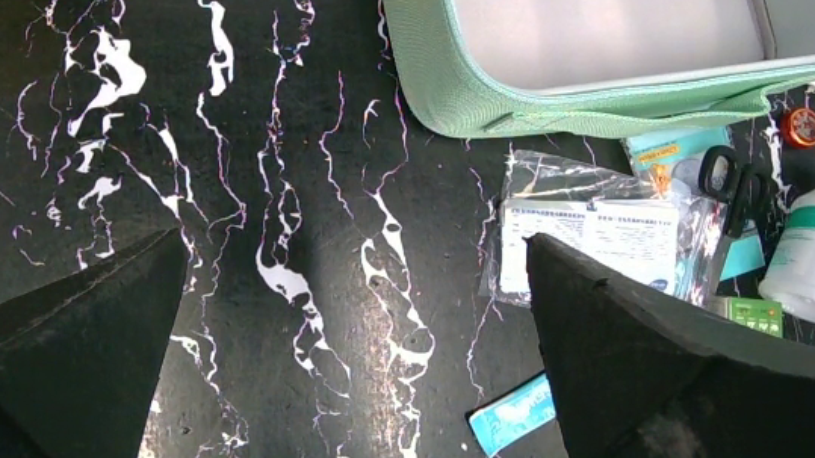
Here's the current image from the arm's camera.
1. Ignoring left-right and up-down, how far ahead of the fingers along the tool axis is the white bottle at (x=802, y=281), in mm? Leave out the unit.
77
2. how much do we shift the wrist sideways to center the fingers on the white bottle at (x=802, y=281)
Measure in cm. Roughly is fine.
right 24
